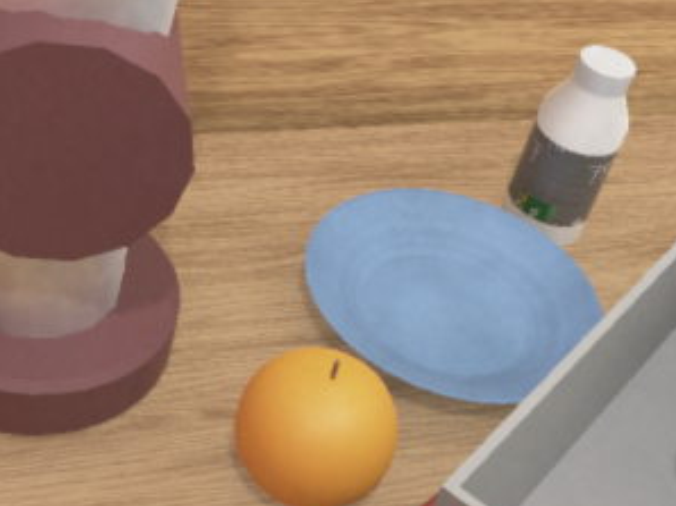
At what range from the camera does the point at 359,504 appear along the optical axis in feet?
1.915

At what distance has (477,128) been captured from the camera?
2.727ft

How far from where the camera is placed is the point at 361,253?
69.9 centimetres

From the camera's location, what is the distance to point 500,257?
722 millimetres

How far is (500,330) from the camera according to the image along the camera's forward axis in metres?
0.686

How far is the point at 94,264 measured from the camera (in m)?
0.549

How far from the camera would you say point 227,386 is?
617 mm

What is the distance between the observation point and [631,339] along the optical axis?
0.598 meters
